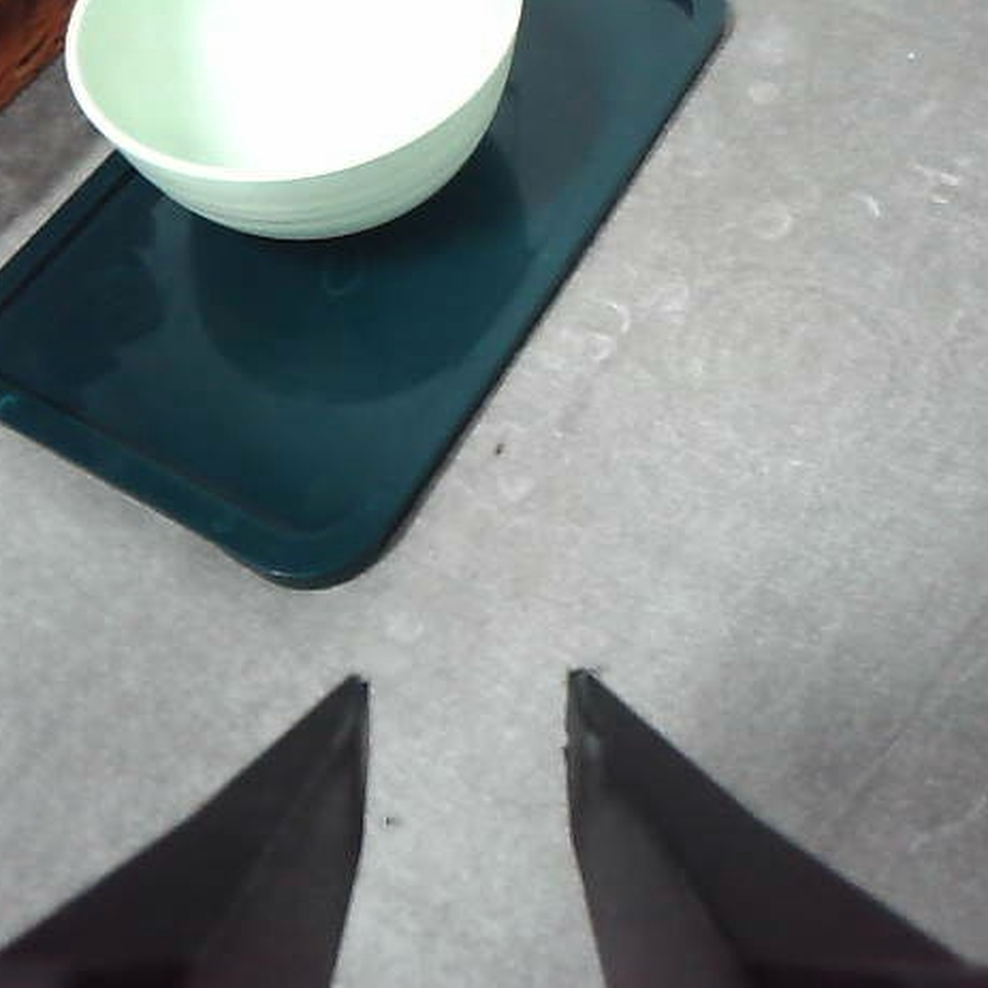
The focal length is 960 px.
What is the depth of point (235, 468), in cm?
28.2
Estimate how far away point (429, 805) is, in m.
0.240
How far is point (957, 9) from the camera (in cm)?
34.5
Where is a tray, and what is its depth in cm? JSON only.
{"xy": [272, 391], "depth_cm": 29.3}
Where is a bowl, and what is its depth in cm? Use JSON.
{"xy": [297, 101], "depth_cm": 33.2}
